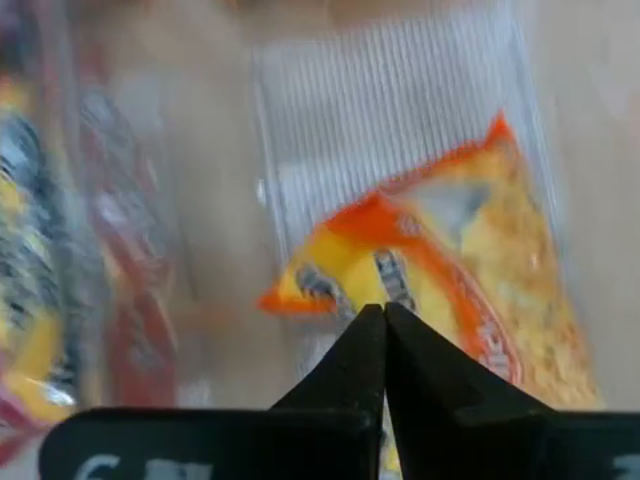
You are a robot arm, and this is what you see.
Could you estimate how far pixel (156, 138) is from the camera?
A. 19.5 cm
B. 4.2 cm
C. 9.0 cm
D. 42.0 cm
A
How far are pixel (156, 138) and the orange wrapper at (496, 268) from each other?
A. 15.2 cm
B. 6.9 cm
C. 33.3 cm
D. 72.9 cm
A
Tell me the distance from the viewpoint to the orange wrapper at (496, 268).
A. 20.2 cm
B. 13.6 cm
C. 9.1 cm
B
Depth of pixel (591, 116) from the viewer?
A. 43.4 cm
B. 10.9 cm
C. 17.3 cm
D. 27.4 cm
C
